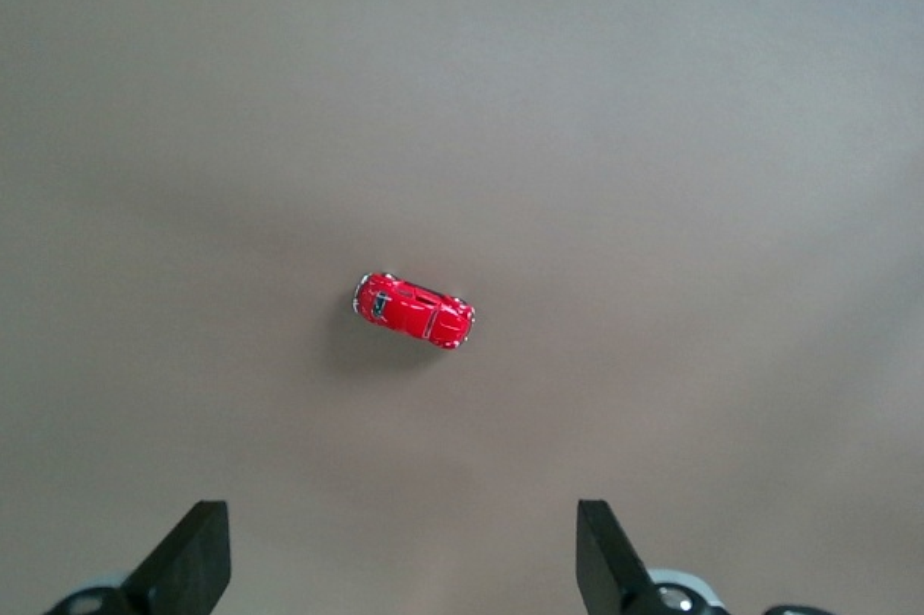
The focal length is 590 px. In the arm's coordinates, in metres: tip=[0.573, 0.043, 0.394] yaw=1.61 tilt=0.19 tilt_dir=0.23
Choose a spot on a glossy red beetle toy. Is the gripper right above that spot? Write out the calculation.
Glossy red beetle toy: pixel (411, 309)
Spot straight below the gripper: (412, 238)
Gap right in the picture ~ -0.003 m
Gap up in the picture ~ -0.057 m
Picture right, in the arm's axes = (cos(yaw), sin(yaw)) = (cos(1.61), sin(1.61)) = (-0.039, 0.999)
Picture up, in the arm's axes = (-sin(yaw), cos(yaw)) = (-0.999, -0.039)
Move = gap right * picture right + gap up * picture up = -0.003 * (-0.039, 0.999) + (-0.057) * (-0.999, -0.039) = (0.057, -0.001) m
Goal = tip + move = (0.573, 0.043) + (0.057, -0.001) = (0.630, 0.042) m
Length of the move = sqrt(0.057**2 + (-0.001)**2) = 0.057 m
Lined up (within 0.02 m)? 0.057 >= 0.02, so no
